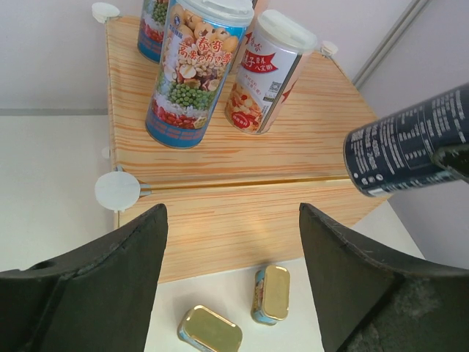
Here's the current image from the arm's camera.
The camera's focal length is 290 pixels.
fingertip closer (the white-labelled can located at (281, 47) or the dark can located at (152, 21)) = the white-labelled can
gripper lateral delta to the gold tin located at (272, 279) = right 70 millimeters
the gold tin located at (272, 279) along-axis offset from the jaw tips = 111 millimeters
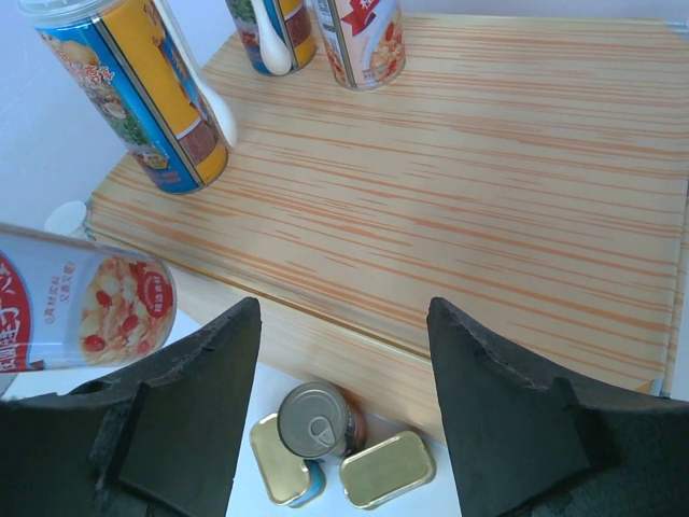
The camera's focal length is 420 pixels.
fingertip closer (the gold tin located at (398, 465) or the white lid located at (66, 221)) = the white lid
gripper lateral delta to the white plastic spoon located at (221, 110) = left 89 millimeters
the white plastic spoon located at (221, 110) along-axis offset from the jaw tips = 196 millimeters
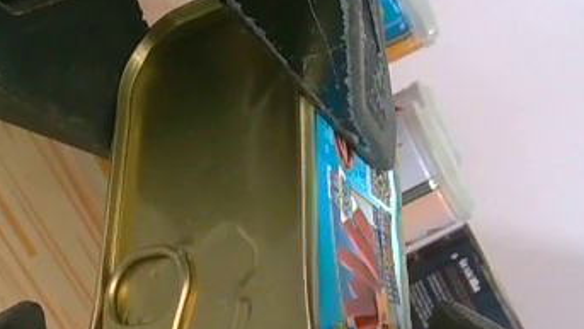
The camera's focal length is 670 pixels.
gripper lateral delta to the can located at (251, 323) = right 3 millimeters
